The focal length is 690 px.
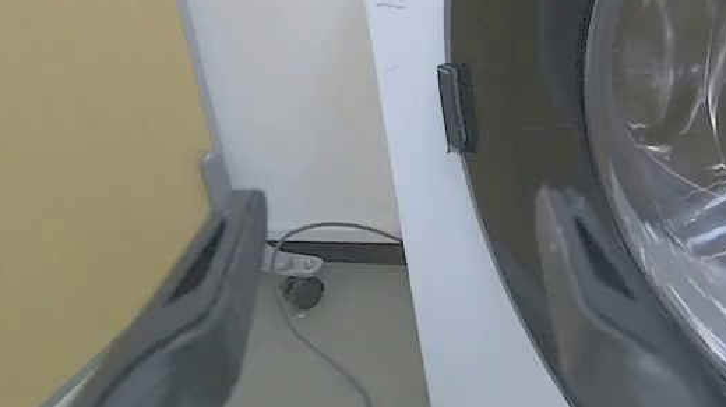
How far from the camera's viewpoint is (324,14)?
1.066m

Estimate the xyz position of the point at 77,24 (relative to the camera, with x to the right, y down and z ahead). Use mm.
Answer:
(-380, -240, 928)

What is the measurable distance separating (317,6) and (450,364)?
66.7 centimetres

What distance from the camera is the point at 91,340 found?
998 millimetres

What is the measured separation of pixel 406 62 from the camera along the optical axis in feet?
1.539

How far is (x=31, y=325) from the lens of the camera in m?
0.906

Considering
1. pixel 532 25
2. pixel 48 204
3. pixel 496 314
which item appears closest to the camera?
pixel 532 25

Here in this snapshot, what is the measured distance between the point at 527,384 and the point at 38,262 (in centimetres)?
65.1

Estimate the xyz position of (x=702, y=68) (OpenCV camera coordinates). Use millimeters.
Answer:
(230, -91, 444)

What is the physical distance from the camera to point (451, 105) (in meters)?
0.438

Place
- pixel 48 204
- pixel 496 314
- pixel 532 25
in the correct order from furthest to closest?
pixel 48 204, pixel 496 314, pixel 532 25

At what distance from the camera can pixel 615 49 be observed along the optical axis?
433mm

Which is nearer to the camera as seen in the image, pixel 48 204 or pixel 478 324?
pixel 478 324

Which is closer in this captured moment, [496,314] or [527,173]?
[527,173]

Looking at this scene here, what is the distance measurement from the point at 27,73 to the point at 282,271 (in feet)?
1.689

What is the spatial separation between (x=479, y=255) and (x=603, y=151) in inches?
4.89

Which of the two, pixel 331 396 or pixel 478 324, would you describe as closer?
pixel 478 324

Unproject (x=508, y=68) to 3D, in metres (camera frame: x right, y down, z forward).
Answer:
(0.092, -0.085, 0.425)

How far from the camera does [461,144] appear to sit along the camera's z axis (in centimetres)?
44.6

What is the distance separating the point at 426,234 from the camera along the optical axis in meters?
0.531

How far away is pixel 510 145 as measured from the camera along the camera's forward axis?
44.4cm

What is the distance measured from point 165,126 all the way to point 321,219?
31.7 centimetres

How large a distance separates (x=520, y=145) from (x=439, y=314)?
0.594 ft
